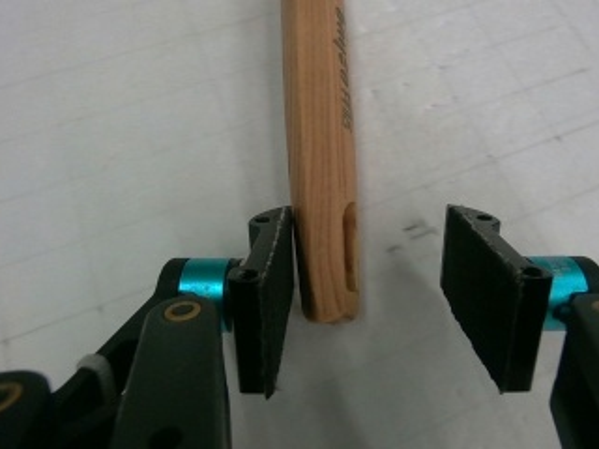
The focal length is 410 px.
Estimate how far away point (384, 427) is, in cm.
9.7
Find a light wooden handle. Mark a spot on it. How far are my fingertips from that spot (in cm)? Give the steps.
Where the fingertips would meet: pixel (359, 247), depth ~ 11.2 cm
Light wooden handle: pixel (321, 141), depth ~ 9.2 cm
Ahead = object depth - fingertip depth = 9.2 - 11.2 = -2.0 cm
Right of the fingertips ~ -1.0 cm
Down from the fingertips ~ -2.5 cm
Straight-line distance = sqrt(ahead**2 + right**2 + down**2) = sqrt((-2.0)**2 + (-1.0)**2 + (-2.5)**2) = 3.4 cm
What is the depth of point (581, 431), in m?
0.062
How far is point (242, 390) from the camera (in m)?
0.070
